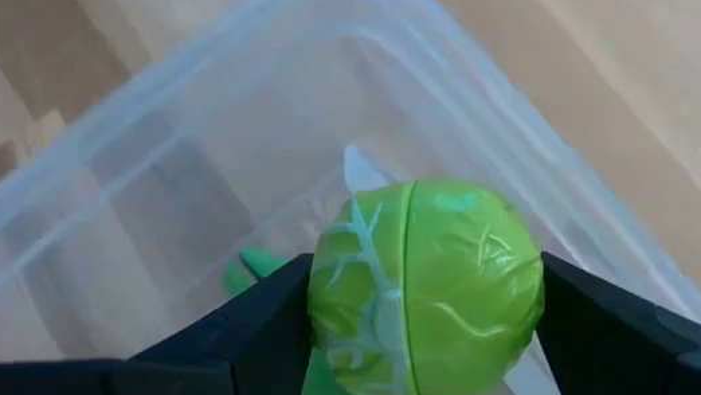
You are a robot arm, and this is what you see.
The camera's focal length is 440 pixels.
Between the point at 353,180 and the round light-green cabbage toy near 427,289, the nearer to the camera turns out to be the round light-green cabbage toy near 427,289.
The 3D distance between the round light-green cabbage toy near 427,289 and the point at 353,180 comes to 8.0 cm.
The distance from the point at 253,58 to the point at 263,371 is 13.0 cm.
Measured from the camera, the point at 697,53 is 14.1 cm away.
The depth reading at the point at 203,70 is 17.4 cm.
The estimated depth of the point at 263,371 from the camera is 7.3 cm.
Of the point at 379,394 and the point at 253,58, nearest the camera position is the point at 379,394.
